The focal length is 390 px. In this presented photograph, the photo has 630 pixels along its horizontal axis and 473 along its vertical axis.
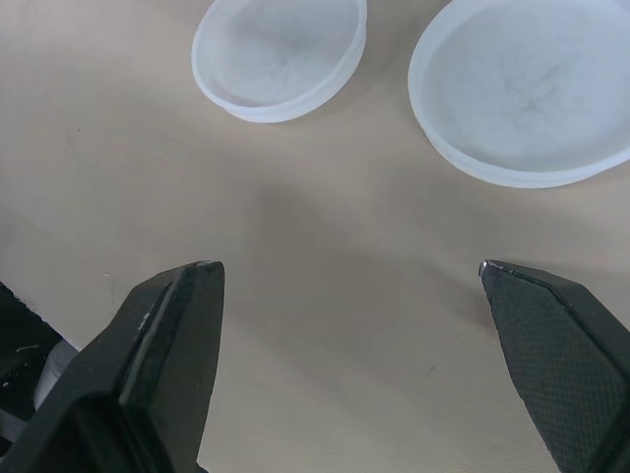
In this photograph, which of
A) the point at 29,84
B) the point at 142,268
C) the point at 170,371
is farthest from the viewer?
the point at 29,84

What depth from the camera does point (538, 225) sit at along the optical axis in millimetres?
101

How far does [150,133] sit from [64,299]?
7.1 centimetres

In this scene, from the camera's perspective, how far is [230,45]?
147 millimetres

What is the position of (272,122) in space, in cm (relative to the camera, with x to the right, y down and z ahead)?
(-1.5, -4.0, 13.4)

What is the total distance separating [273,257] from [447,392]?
6.2 cm

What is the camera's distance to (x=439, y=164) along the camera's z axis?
0.113 m

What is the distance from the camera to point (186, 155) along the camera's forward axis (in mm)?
143

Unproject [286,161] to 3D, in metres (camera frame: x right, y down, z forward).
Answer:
(-0.010, -0.025, 0.129)

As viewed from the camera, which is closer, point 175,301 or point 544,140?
point 175,301

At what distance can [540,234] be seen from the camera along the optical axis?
100 millimetres

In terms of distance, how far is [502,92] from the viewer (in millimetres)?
111

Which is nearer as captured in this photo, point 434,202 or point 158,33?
point 434,202

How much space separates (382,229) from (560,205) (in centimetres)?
4.7

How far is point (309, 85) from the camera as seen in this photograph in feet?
0.434

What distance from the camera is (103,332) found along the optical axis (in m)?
0.062

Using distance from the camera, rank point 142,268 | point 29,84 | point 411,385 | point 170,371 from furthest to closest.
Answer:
point 29,84 → point 142,268 → point 411,385 → point 170,371

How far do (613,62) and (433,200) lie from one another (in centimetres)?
6.0

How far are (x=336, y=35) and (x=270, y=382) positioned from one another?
0.378 ft

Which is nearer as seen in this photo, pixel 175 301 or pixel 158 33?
pixel 175 301

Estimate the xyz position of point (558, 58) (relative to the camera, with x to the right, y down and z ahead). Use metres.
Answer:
(0.069, -0.050, 0.108)

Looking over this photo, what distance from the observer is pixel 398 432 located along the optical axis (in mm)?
97

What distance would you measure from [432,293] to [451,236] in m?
0.017
